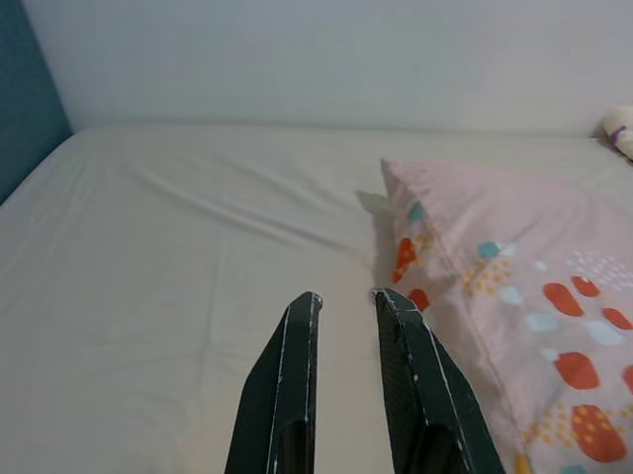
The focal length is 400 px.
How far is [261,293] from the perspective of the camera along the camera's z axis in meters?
0.561

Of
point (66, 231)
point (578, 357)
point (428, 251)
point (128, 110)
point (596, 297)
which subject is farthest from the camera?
point (128, 110)

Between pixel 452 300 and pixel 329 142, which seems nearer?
pixel 452 300

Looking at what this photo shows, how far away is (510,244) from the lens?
1.375ft

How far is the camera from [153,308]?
53.9 centimetres

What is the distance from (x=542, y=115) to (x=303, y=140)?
565 mm

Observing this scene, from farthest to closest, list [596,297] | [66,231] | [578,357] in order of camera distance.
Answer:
[66,231], [596,297], [578,357]

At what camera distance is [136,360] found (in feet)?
1.570

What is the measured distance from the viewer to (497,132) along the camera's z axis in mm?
965

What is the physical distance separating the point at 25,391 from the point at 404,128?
0.844m

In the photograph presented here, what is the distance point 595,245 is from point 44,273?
714mm

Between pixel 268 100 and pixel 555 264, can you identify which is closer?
pixel 555 264

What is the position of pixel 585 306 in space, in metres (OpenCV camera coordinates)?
(0.233, 0.060, 0.353)

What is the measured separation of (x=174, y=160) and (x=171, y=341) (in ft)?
1.461

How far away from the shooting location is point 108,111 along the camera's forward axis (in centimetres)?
91.2

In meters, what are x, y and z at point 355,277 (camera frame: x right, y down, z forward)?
(0.052, 0.059, 0.588)

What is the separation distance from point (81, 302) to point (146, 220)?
0.593ft

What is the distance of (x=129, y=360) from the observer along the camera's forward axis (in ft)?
1.570

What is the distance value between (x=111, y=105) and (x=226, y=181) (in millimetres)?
371

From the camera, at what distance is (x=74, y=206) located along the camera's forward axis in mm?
706

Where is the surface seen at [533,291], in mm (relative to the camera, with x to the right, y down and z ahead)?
(195, 50, 369)

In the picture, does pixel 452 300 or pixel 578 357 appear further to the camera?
pixel 452 300

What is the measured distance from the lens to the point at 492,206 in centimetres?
47.8
